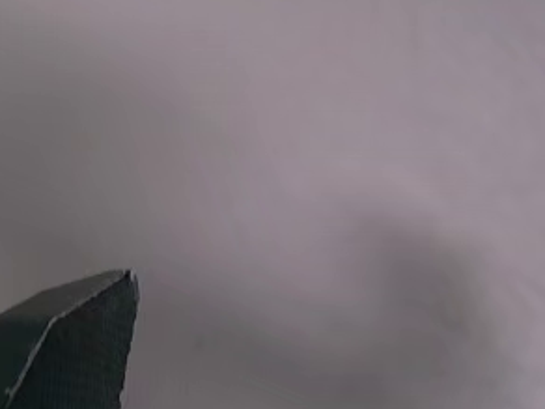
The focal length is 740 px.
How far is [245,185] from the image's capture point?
0.162 metres

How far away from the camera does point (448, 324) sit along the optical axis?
153mm

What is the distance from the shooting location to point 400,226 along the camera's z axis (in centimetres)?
16.3

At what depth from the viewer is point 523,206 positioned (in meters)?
0.171

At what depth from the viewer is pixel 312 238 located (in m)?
0.158

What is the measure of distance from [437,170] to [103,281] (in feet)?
0.321

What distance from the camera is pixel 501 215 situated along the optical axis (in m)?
0.168

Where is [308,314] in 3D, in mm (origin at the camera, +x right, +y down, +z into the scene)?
(7, 22, 149)

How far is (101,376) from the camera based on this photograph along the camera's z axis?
9.0 centimetres

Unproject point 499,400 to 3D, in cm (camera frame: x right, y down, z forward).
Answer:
(4.6, 3.9, 14.5)

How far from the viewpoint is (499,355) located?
5.92 inches

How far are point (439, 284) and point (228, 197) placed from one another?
4.9 cm

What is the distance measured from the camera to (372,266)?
0.515ft

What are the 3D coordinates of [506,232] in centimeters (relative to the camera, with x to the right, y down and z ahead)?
(5.4, 0.6, 16.6)

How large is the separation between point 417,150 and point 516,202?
0.026m
